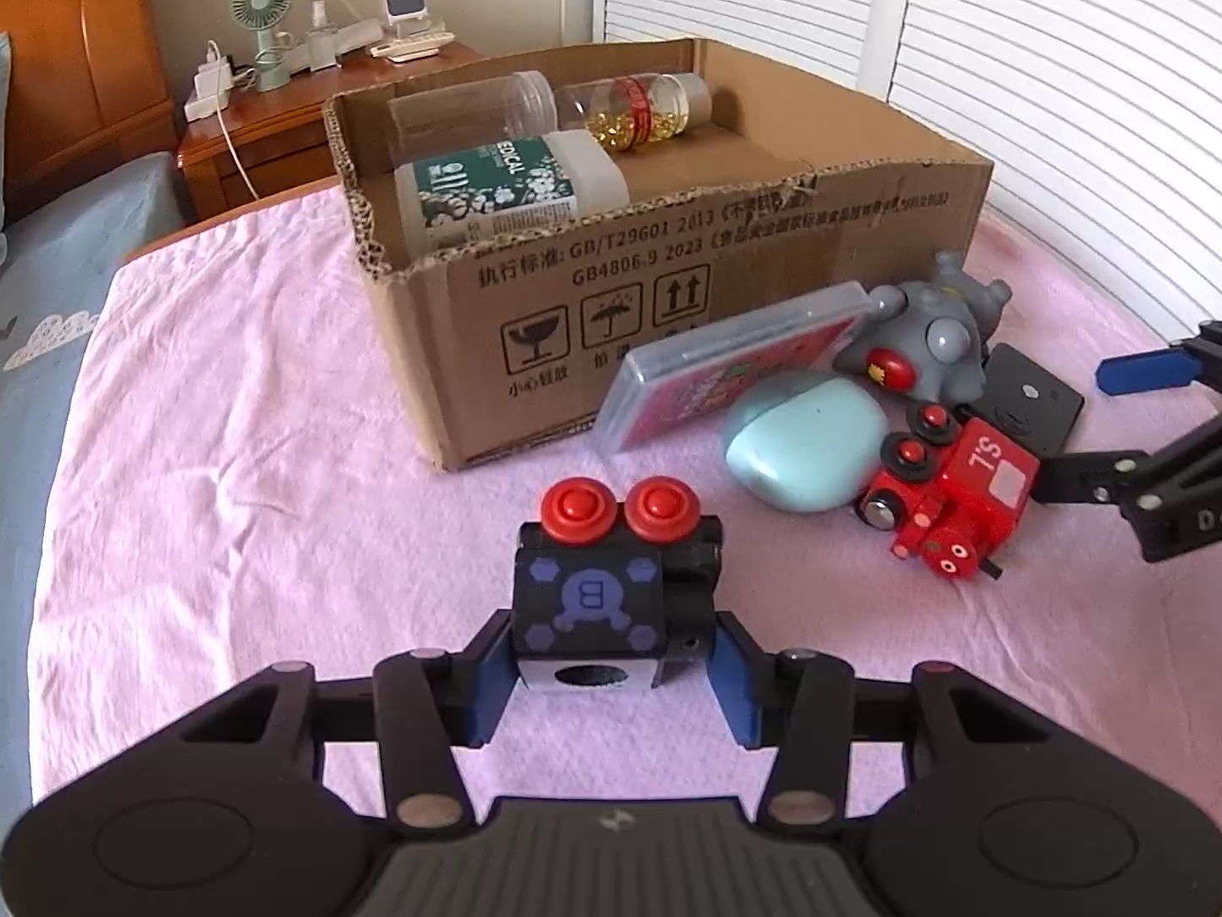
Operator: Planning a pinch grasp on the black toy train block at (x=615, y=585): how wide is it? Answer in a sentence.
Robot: It's about 4.5 centimeters across.
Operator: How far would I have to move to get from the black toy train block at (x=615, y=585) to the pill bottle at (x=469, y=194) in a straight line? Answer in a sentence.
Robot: I'd say 15.4 centimeters.
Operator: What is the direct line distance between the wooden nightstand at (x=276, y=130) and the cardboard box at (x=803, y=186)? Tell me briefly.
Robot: roughly 79.6 centimeters
